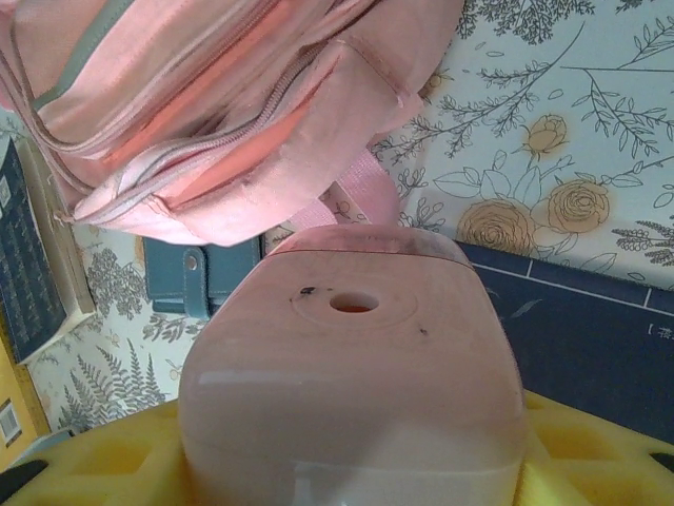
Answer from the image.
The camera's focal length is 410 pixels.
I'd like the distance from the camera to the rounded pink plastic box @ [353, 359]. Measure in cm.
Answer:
5.6 centimeters from the camera.
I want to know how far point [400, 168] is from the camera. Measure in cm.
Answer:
Around 24.1 centimeters.
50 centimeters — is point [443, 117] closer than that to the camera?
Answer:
yes
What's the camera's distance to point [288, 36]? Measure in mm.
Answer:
Depth: 208 millimeters.
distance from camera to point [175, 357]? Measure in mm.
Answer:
Looks like 320 millimeters.
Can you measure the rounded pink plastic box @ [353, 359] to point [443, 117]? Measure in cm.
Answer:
Looks like 20.4 centimeters.
